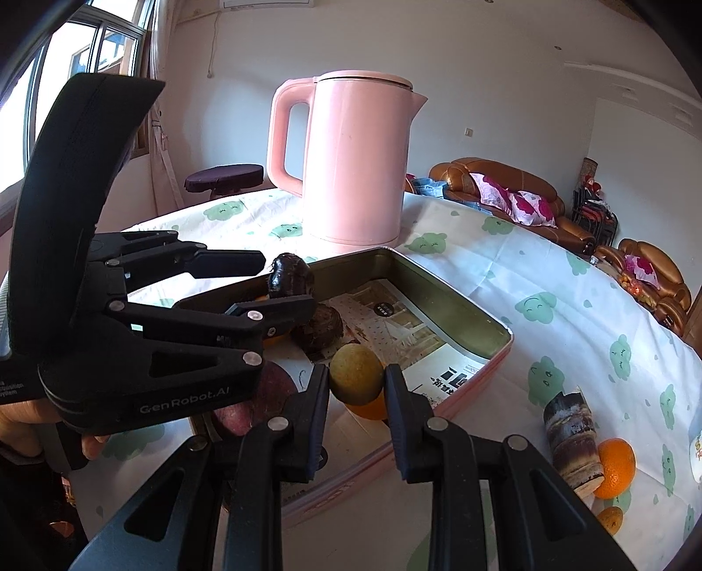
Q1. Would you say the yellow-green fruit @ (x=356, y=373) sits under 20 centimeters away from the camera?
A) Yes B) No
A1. A

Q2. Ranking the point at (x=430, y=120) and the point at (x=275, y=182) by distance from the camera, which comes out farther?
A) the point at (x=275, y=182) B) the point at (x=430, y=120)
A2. B

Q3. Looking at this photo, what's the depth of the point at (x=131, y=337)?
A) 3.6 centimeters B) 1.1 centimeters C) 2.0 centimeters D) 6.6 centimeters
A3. D

